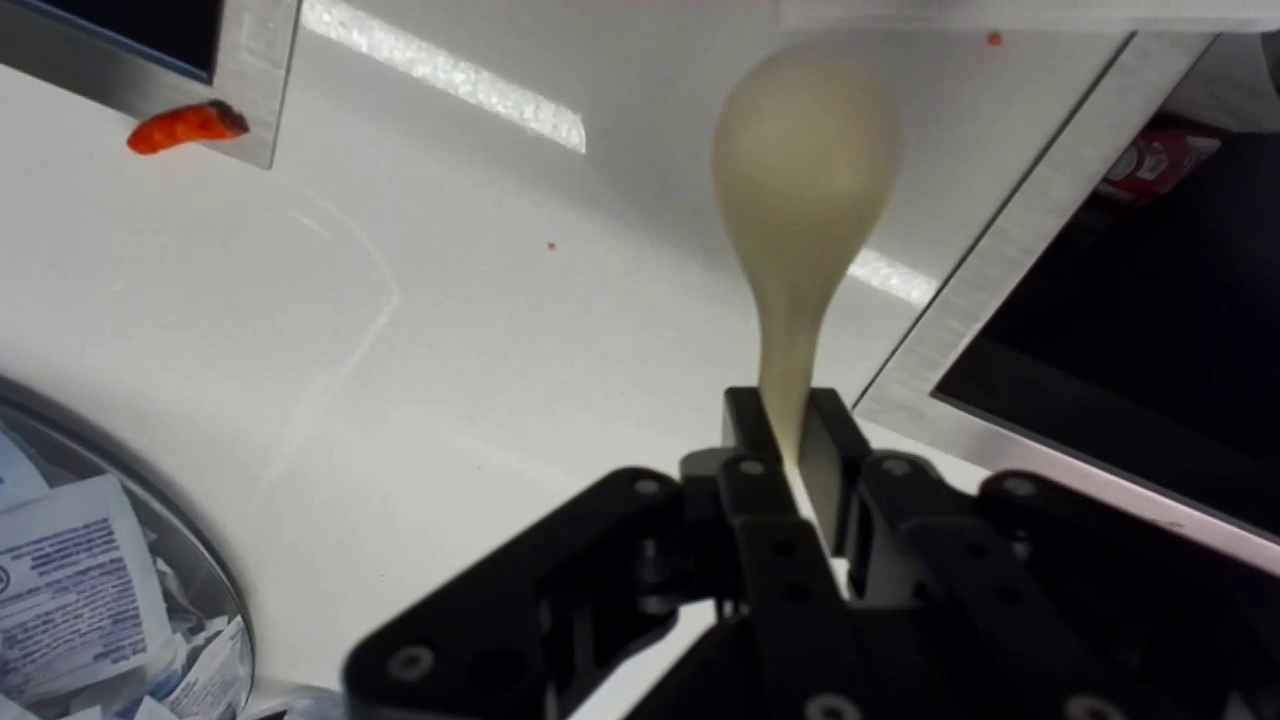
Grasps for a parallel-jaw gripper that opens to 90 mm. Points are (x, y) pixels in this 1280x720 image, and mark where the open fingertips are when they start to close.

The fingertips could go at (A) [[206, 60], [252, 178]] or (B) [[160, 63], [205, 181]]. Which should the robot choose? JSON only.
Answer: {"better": "B", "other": "slips"}

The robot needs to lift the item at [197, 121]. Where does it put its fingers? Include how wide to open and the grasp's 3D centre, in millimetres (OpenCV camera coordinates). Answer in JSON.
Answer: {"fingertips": [[155, 60], [211, 182]], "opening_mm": 30, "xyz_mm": [-118, -61, 187]}

